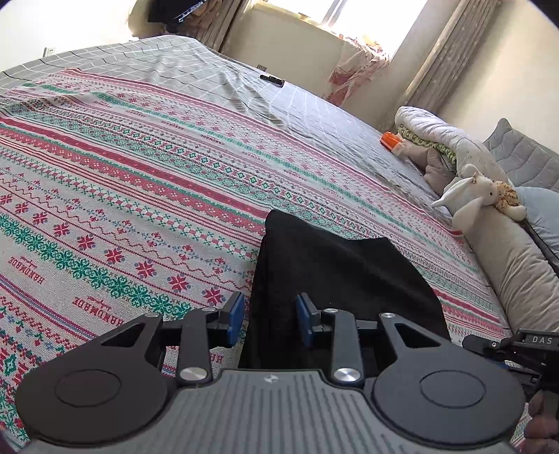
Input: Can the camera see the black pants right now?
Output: yes
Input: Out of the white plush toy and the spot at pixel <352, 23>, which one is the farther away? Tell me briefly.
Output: The spot at pixel <352, 23> is deeper.
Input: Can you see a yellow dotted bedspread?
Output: no
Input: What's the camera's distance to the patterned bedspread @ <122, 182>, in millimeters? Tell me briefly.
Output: Approximately 228 millimetres.
